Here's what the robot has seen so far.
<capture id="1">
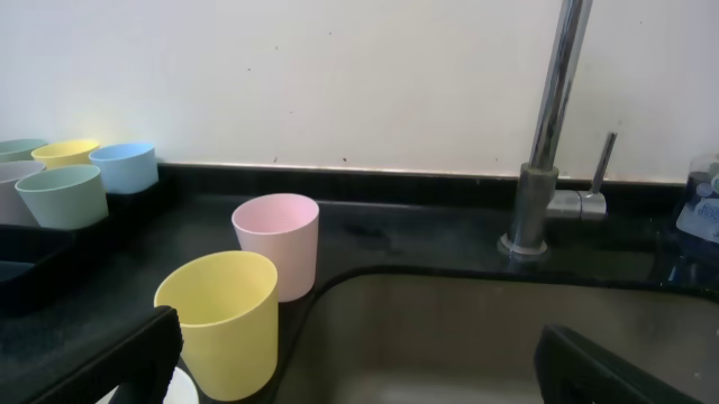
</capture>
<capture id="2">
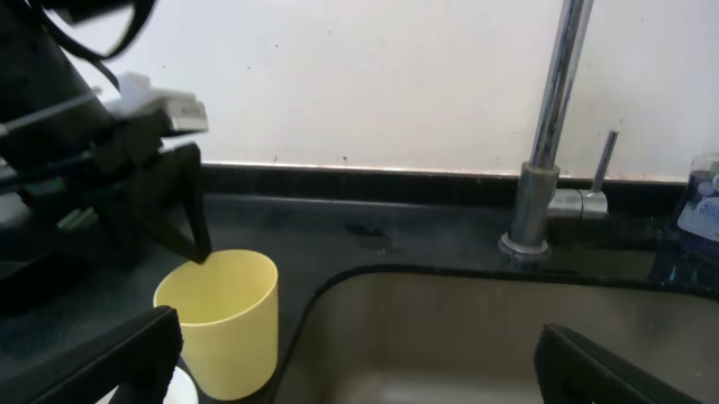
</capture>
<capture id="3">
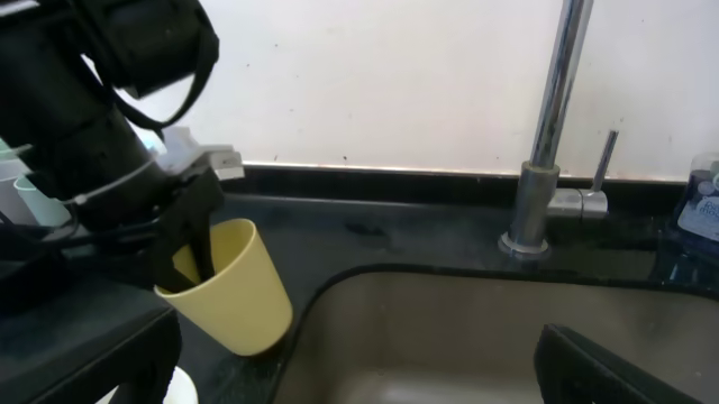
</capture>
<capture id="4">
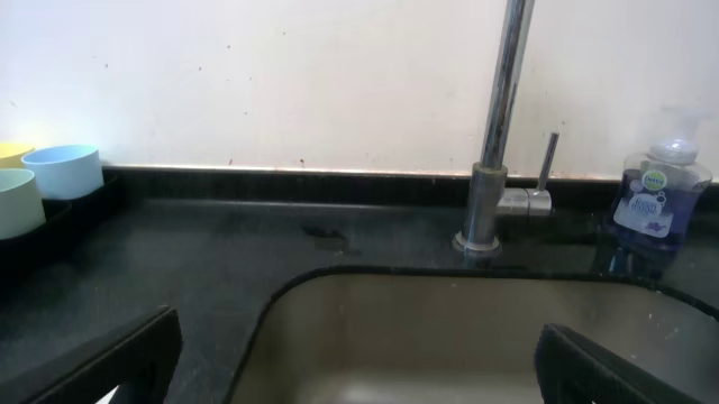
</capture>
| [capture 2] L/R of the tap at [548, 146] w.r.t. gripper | Right |
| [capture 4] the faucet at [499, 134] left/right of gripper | Right |
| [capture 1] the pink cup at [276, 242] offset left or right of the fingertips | Left: 70 millimetres |
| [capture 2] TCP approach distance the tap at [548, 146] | 280 millimetres |
